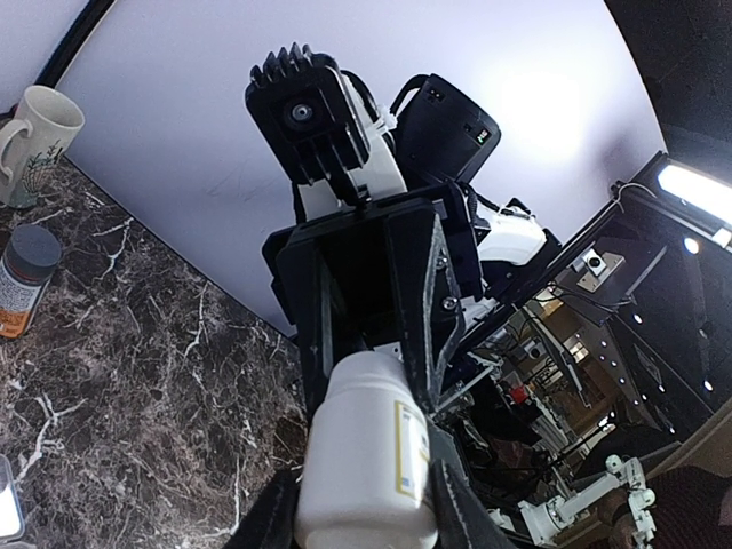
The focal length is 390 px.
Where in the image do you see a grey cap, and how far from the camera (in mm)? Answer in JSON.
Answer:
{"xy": [32, 245], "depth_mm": 255}

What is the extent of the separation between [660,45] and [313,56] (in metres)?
3.404

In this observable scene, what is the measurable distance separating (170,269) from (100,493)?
1.289 feet

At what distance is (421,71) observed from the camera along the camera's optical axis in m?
0.604

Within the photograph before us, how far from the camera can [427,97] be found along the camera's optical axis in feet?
0.724

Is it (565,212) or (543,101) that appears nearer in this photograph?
(543,101)

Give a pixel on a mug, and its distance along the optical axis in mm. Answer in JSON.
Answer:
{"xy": [41, 137], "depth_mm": 327}

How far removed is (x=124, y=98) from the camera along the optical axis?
22.08 inches

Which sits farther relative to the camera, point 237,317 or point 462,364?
point 462,364

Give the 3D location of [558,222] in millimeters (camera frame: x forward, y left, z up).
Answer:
(772, -442, 117)

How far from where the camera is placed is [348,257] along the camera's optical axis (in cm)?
17.6

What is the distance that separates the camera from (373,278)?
183 mm

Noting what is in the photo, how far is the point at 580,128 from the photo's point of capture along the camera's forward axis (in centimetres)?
67.3

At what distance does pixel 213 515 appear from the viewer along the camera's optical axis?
1.110 feet

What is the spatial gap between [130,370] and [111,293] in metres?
0.116

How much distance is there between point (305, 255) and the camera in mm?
165

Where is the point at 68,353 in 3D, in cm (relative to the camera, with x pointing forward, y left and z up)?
(32.9, 30.2, -8.1)

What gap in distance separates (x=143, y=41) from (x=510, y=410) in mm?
3779

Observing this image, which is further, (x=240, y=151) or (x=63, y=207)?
(x=240, y=151)
